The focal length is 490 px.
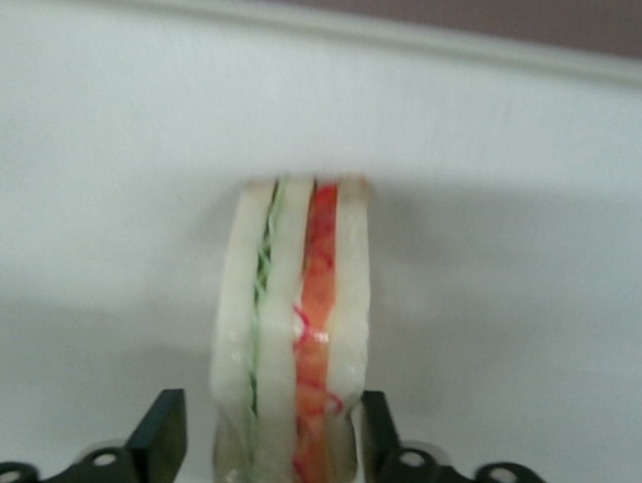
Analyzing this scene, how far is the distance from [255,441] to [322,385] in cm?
2.7

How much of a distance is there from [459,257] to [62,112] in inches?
6.34

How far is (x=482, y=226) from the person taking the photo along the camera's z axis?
0.192 m

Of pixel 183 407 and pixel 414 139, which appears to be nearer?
pixel 183 407

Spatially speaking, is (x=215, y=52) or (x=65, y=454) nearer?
(x=215, y=52)

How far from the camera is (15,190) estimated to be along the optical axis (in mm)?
188

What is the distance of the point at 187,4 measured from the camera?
0.172 meters

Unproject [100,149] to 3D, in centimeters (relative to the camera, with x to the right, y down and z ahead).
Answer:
(-8.3, -3.5, 18.5)

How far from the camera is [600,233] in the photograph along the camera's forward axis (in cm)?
19.3

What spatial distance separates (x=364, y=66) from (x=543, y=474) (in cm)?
19.4

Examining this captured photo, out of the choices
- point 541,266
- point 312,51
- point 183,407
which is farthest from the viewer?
point 541,266

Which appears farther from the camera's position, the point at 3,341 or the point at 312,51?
the point at 3,341

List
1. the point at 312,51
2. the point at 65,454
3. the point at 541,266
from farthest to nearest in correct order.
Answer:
the point at 65,454, the point at 541,266, the point at 312,51

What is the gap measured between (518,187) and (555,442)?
0.385 feet

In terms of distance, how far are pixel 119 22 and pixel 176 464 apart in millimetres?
150

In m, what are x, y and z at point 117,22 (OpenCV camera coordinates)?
(-0.072, -0.077, 0.174)

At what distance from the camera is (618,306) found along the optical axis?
200 mm

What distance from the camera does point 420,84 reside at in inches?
7.04

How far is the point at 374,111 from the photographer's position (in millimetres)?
181

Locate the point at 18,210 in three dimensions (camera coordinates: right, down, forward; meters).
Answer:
(-0.119, -0.012, 0.190)

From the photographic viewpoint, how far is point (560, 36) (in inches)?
6.86

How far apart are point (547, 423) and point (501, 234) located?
9.0 cm

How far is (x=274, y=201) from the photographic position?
171 millimetres
